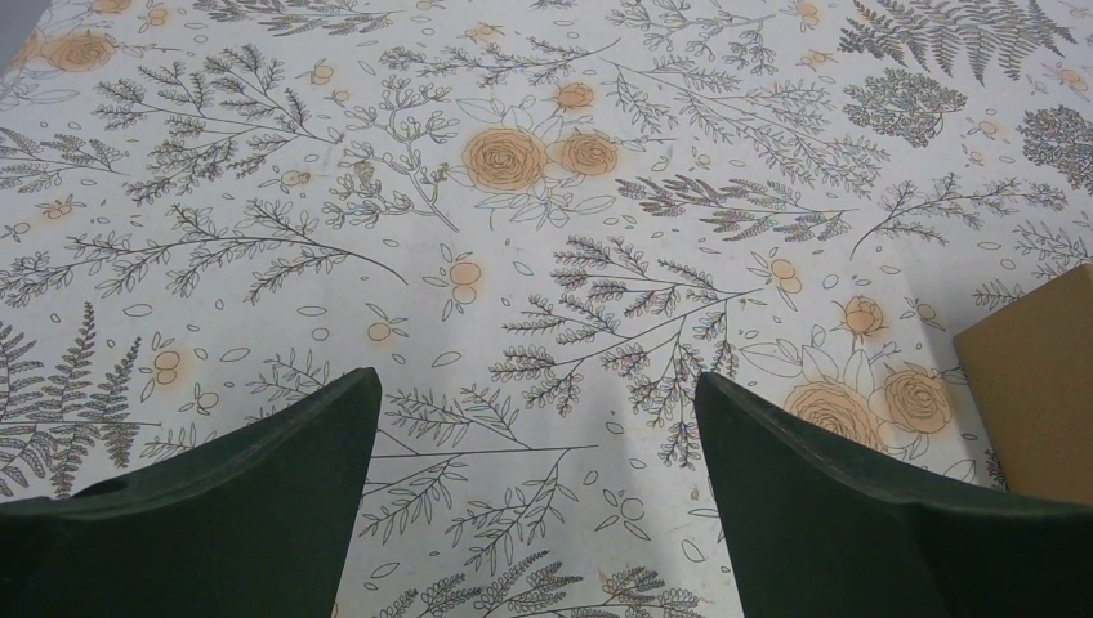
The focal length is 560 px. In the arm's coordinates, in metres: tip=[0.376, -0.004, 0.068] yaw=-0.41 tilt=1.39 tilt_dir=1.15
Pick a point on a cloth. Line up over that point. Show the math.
Cloth: at (544, 205)
Spot straight below the gripper: (531, 446)
Error right in the image: about 0.004 m
Error up in the image: about 0.110 m
Image right, in the arm's axes = (cos(yaw), sin(yaw)) = (cos(-0.41), sin(-0.41)) = (0.917, -0.399)
Image up, in the arm's axes = (-sin(yaw), cos(yaw)) = (0.399, 0.917)
Move = error right * image right + error up * image up = 0.004 * (0.917, -0.399) + 0.110 * (0.399, 0.917) = (0.048, 0.099) m
Goal = tip + move = (0.376, -0.004) + (0.048, 0.099) = (0.424, 0.095) m
Distance to move = sqrt(0.048^2 + 0.099^2) = 0.110 m
Lined up already (within 0.02 m)? 0.110 >= 0.02, so no
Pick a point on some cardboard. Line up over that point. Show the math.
Cardboard: at (1026, 348)
Spot straight below the gripper: (531, 446)
Error right in the image: about 0.178 m
Error up in the image: about 0.032 m
Image right, in the arm's axes = (cos(yaw), sin(yaw)) = (cos(-0.41), sin(-0.41)) = (0.917, -0.399)
Image up, in the arm's axes = (-sin(yaw), cos(yaw)) = (0.399, 0.917)
Move = error right * image right + error up * image up = 0.178 * (0.917, -0.399) + 0.032 * (0.399, 0.917) = (0.176, -0.042) m
Goal = tip + move = (0.376, -0.004) + (0.176, -0.042) = (0.552, -0.046) m
Distance to move = sqrt(0.176^2 + (-0.042)^2) = 0.181 m
Lined up already (within 0.02 m)? 0.181 >= 0.02, so no
